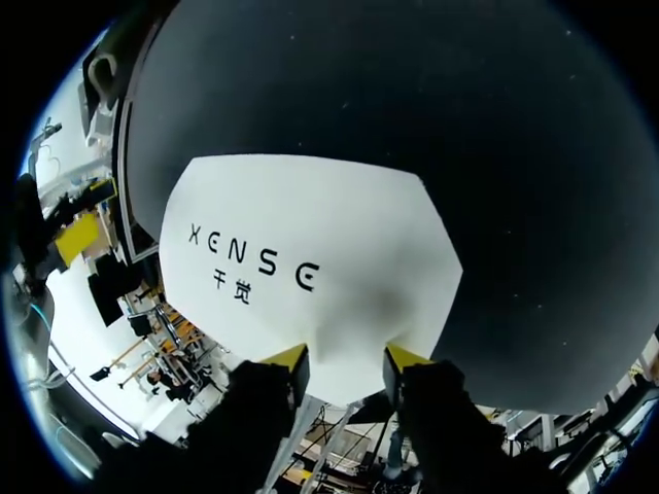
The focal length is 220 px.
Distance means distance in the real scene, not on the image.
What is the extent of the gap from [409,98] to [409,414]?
0.171 meters

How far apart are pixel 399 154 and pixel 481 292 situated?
4.61 inches

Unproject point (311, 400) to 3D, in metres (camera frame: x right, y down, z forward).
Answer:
(-0.142, 0.610, 0.809)

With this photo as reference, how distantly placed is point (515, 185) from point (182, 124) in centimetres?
37.1

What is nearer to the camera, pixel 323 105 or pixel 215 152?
pixel 323 105

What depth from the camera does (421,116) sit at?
0.110m

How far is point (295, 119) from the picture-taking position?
0.140 metres

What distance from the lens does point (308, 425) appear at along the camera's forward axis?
2.324 ft

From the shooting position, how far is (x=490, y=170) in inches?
4.17

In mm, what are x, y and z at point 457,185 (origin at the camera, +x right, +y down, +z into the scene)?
(74, -50, 120)

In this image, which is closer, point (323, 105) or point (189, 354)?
point (323, 105)

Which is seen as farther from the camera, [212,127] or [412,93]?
[212,127]

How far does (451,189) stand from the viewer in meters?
0.122

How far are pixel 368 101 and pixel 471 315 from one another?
0.179 metres

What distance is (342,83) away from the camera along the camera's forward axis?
116mm

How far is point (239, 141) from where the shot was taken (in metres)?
0.166

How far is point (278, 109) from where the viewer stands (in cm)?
14.1

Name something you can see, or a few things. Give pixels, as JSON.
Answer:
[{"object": "box", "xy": [308, 268]}]
